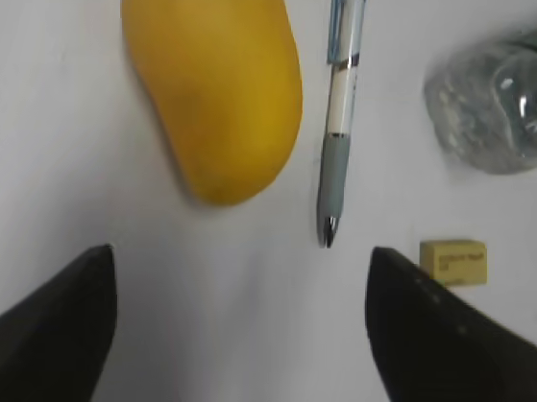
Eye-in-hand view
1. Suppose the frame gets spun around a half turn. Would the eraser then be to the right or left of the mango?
left
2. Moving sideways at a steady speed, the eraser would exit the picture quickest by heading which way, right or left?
right
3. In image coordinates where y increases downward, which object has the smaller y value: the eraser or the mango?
the mango
